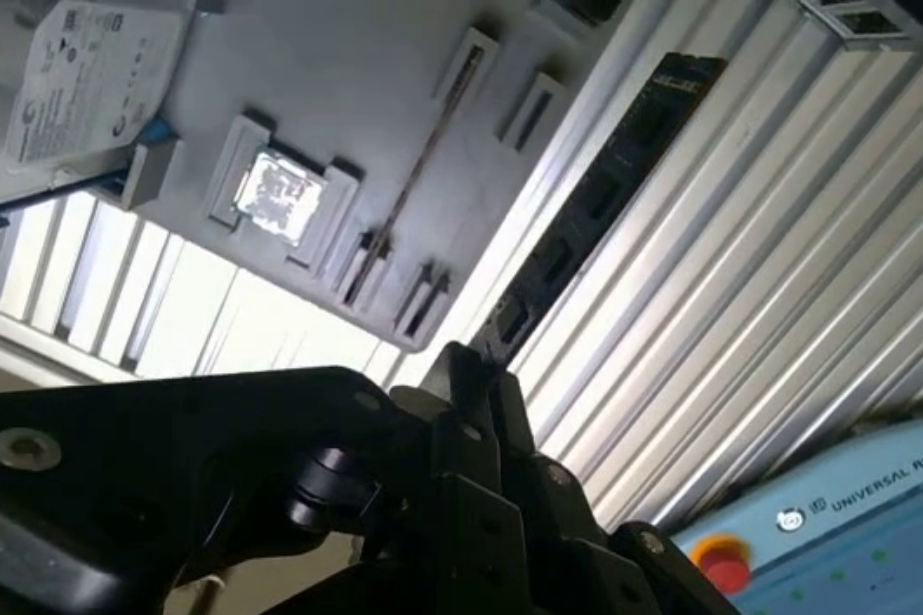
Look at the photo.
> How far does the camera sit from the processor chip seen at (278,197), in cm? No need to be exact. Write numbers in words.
thirty-four centimetres
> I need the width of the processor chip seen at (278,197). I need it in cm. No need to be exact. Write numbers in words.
four centimetres
